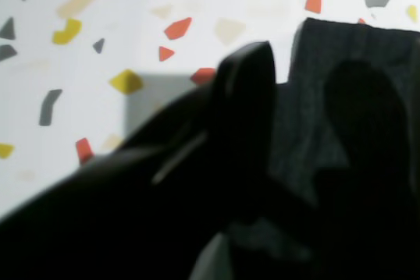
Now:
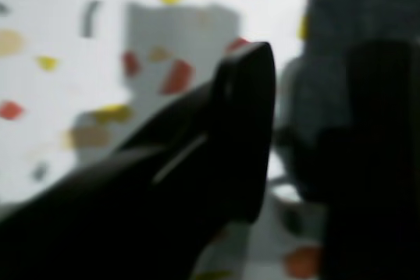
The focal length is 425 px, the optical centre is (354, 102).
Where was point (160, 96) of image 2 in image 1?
hidden
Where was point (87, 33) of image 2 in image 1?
[45, 121]
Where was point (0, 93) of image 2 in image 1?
out of view
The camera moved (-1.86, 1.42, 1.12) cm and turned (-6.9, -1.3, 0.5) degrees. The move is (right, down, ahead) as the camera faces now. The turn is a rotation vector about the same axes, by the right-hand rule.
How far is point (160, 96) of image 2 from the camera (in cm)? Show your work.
Same point in image 1: hidden, so can't triangulate
Estimated depth ≈ 15.5 cm
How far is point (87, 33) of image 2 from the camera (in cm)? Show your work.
Same point in image 1: (45, 121)
Lens distortion: small
Corrected for the turn = (45, 121) rotated by (6.9, 1.3, -0.5) degrees = (59, 72)
Shift in y = 72 - 33 = 39 px
Pixels from centre = 72 - 102 = -30 px
Depth = (focal length * move down - pixels from centre * move ahead) / shift = (425 * 1.42 - (-30) * 1.12) / 39 = (603.5 - (-33.6)) / 39 = 637.1 / 39 = 16.3 cm
